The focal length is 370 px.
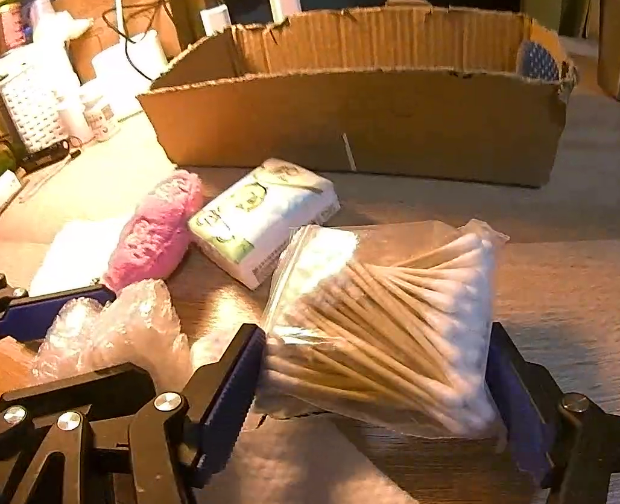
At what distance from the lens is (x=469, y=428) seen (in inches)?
3.30

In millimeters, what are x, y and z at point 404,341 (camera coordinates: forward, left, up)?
(99, -26, -25)

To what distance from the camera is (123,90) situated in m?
0.373

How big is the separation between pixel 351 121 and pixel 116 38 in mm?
412

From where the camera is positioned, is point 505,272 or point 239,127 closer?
point 505,272

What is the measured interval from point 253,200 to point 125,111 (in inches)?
12.12

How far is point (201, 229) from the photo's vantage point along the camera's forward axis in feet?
0.565

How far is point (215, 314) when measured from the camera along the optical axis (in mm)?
169

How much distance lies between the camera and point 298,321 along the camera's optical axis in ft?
0.382

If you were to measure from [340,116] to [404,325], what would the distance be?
12.1 centimetres

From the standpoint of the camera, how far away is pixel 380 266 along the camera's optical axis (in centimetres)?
11.7

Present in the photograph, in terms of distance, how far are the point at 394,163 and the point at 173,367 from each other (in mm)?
152

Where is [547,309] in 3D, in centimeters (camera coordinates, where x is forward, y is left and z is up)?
(12.9, -9.7, -2.6)

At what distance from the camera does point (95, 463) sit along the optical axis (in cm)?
6.7

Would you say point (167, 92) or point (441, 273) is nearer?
point (441, 273)

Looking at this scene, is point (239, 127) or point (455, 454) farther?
point (239, 127)

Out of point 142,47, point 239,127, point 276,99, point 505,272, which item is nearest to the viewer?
point 505,272

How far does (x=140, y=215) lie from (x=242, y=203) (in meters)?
0.053

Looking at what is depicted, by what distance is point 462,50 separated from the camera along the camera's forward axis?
9.07 inches

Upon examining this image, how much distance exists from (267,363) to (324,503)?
4.8 centimetres

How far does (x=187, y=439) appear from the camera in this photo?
0.243ft

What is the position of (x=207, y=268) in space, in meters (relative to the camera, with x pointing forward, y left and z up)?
(0.189, 0.054, -0.009)

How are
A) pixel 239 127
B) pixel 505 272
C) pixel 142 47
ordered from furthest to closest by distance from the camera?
pixel 142 47 → pixel 239 127 → pixel 505 272
